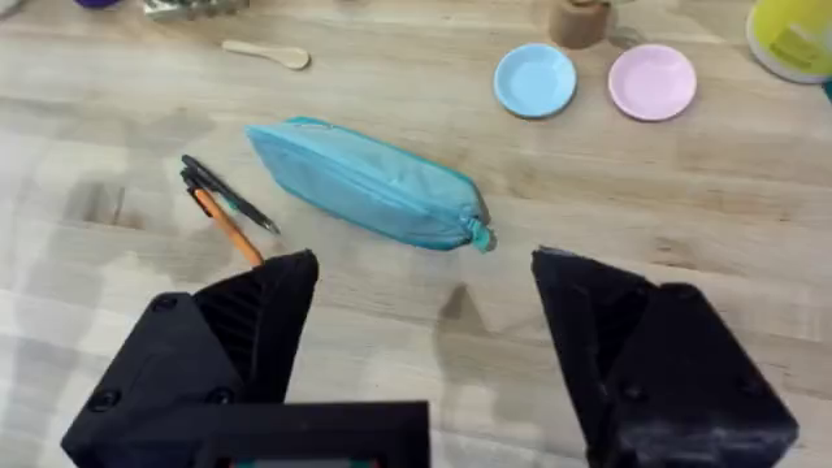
Q: To grasp the bag, what opening width is needed? No need to be exact.
A: 8 cm
Q: Work out how far the bag is from the camera's viewpoint. No need to be exact.
A: 39 cm
Q: How long is it, the bag? No need to be exact.
A: 23 cm
